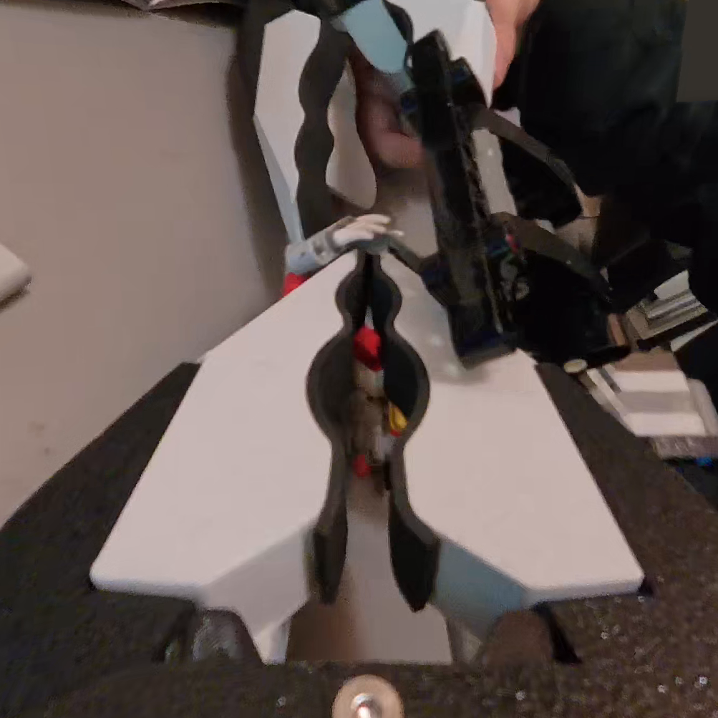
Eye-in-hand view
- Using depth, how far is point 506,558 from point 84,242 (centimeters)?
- approx 13.0 cm
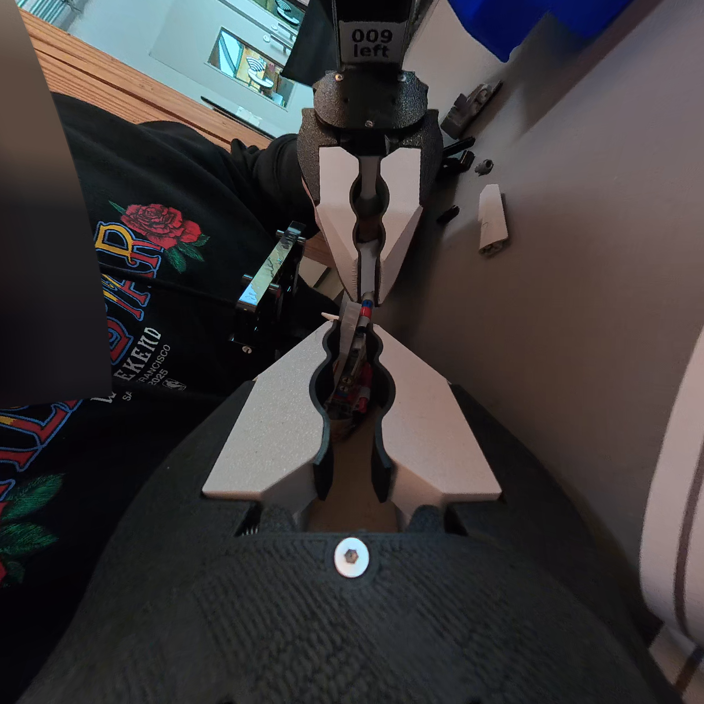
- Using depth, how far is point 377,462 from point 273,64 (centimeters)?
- approx 456.9 cm
